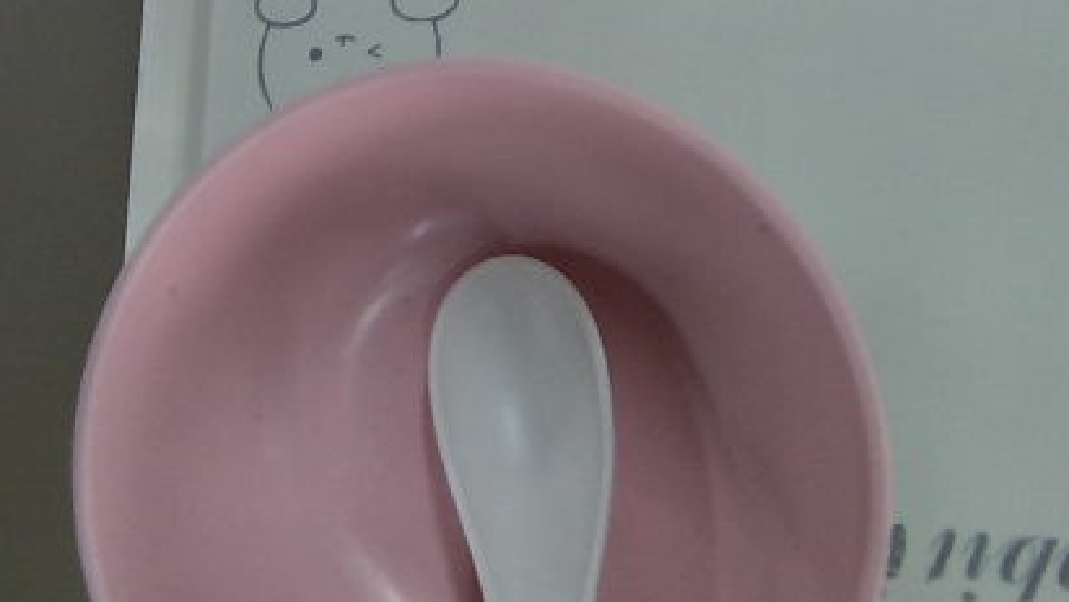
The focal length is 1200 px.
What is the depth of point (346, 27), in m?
0.329
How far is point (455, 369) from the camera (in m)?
0.263
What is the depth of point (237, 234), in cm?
23.3
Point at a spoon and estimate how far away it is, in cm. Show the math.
Location: (520, 374)
Endpoints: (464, 525), (608, 510)
Span in pixels = √((608 − 464)² + (525 − 510)²) = 145 px
Actual span ≈ 3.1 cm
Depth = focal length × actual span / span in pixels = 1200 × 3.1 / 145 = 25.7 cm
